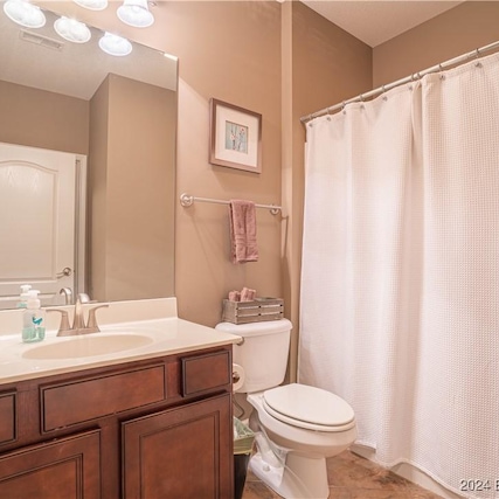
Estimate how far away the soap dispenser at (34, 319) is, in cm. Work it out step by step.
Opposite edges: (33, 289), (33, 342)
Actual size ≈ 18.7 cm
Size in pixels = 342 - 289 = 53 px
Focal length ≈ 360 px
Depth = focal length · actual size / size in pixels = 360 · 18.7 / 53 = 127.0 cm
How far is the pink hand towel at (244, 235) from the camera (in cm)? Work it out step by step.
Opposite edges: (241, 200), (245, 262)
Actual size ≈ 33.4 cm
Size in pixels = √((245 - 241)² + (262 - 200)²) = 62 px
Depth = focal length · actual size / size in pixels = 360 · 33.4 / 62 = 193.9 cm
